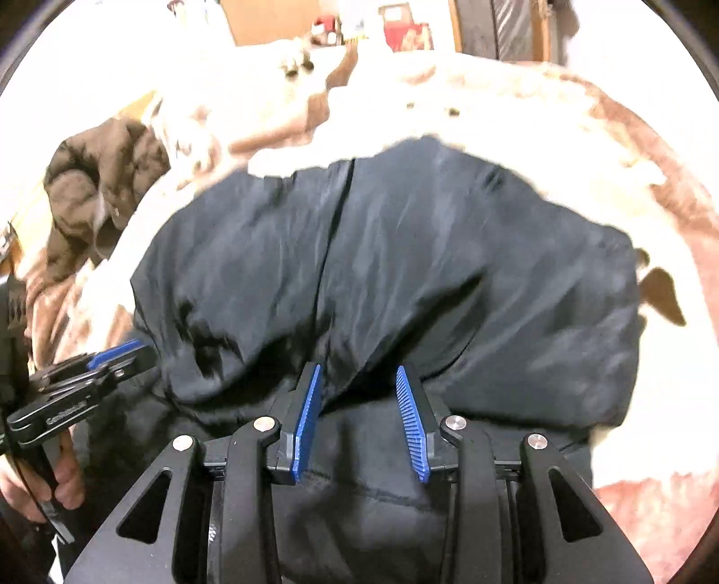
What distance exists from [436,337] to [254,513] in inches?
4.72

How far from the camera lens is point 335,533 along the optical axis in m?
0.113

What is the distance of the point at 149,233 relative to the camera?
0.414m

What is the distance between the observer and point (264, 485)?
5.4cm

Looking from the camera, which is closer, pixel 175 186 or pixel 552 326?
pixel 552 326

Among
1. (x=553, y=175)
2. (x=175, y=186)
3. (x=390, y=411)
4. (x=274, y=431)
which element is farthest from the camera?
(x=175, y=186)

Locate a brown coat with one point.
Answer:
(99, 189)

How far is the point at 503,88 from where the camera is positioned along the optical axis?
40.9 centimetres

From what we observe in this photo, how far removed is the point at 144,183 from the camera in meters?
0.474

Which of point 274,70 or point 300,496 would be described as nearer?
point 300,496

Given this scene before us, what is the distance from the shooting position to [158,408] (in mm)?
185

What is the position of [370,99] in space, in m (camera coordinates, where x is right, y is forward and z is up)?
(0.024, 0.436, 0.398)

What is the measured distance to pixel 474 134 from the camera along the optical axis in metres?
0.337

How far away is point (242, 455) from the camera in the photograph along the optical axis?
61 mm

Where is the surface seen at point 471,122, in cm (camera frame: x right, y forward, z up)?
(18.8, 35.9, 29.6)

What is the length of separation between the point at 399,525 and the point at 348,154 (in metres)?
0.446

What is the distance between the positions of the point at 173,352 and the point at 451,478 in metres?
0.184

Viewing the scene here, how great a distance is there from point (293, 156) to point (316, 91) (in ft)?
0.915
